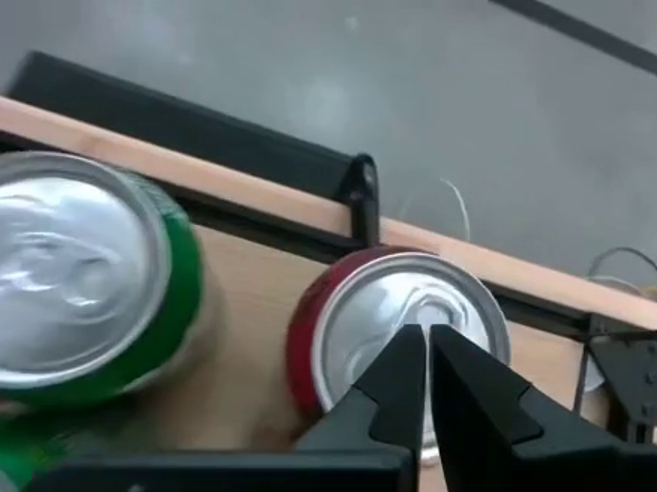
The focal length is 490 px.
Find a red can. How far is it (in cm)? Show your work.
Pixel: (360, 324)
Opposite edges: (286, 347), (489, 291)
Apparent size = √((489 - 286)² + (347 - 291)²) = 211 px
True size ≈ 5.8 cm
Depth = focal length · true size / apparent size = 490 · 5.8 / 211 = 13.5 cm
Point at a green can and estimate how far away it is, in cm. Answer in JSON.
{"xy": [54, 285], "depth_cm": 10.9}
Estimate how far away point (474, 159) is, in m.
1.28
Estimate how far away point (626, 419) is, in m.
0.31
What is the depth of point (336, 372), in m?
0.12
